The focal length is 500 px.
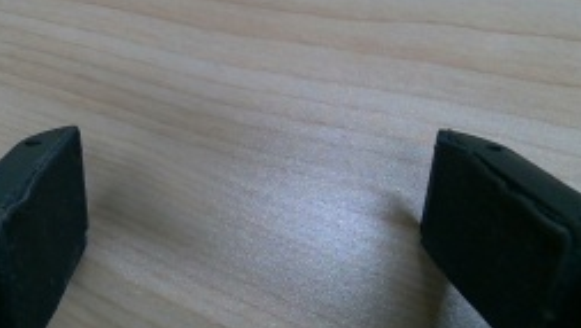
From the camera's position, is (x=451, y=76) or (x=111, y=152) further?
(x=451, y=76)

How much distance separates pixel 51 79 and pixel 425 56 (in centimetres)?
9.4

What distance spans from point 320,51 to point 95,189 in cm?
6.5

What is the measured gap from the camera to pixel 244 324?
0.097 m

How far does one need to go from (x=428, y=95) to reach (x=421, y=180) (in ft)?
0.077

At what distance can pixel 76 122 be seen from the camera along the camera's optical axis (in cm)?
11.0

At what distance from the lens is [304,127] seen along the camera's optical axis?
11.8cm

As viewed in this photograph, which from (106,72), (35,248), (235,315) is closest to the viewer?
(35,248)

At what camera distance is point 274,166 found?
0.113 metres

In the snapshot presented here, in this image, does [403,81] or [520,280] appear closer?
[520,280]

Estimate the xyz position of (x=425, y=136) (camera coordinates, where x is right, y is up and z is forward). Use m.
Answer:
(0.031, 0.007, 0.122)

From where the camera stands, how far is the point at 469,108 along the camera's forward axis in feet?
0.418

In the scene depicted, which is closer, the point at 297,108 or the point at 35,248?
the point at 35,248

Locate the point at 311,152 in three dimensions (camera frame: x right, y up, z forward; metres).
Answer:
(0.004, 0.003, 0.116)

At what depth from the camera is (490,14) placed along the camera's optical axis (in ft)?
0.467

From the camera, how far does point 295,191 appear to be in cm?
11.1

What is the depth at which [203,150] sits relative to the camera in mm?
112

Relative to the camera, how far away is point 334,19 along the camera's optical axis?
0.134m

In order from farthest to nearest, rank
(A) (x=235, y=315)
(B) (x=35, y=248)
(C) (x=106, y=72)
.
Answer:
1. (C) (x=106, y=72)
2. (A) (x=235, y=315)
3. (B) (x=35, y=248)

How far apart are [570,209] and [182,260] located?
0.218ft

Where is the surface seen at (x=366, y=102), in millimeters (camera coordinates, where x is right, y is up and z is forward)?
(18, 15, 124)

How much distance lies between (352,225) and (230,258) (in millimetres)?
27
